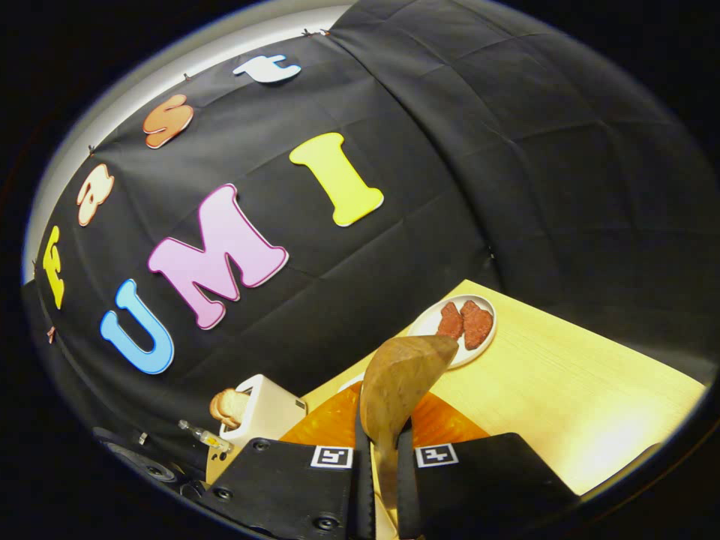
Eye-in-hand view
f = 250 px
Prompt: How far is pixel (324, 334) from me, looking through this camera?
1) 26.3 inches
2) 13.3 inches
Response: 1

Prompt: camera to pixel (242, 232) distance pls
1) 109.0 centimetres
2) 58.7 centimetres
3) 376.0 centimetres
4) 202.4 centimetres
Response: 2

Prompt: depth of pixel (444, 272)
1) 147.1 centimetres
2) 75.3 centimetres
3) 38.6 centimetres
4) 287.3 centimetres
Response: 2

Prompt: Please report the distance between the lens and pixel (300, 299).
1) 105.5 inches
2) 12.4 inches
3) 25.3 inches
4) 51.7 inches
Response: 3

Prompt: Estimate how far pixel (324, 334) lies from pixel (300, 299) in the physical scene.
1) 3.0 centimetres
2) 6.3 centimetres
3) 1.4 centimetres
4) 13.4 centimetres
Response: 4

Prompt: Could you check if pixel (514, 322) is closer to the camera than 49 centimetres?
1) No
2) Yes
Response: 2

